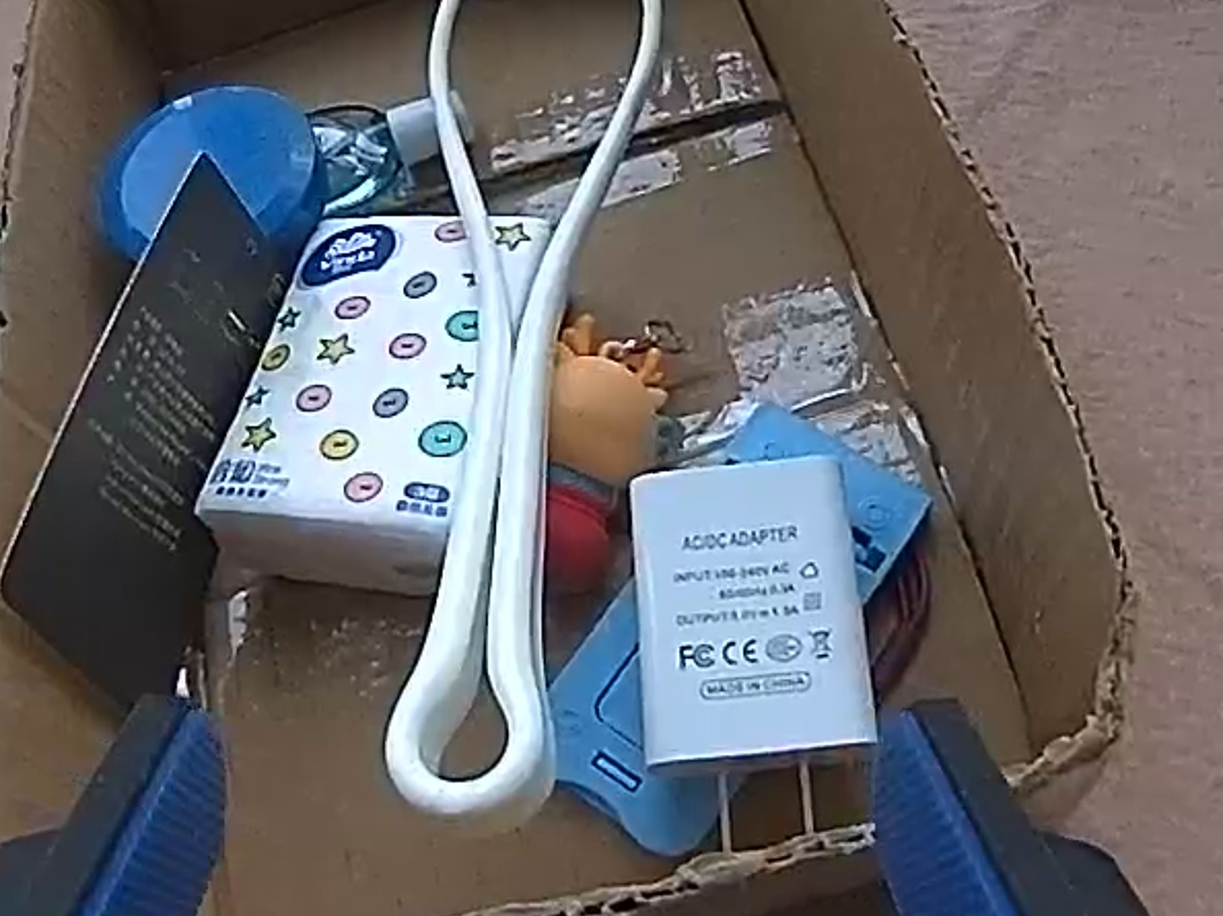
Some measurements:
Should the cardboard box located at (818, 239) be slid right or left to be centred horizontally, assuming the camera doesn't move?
left
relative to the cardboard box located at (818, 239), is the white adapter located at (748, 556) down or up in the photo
down
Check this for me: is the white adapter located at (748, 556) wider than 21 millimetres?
Yes.
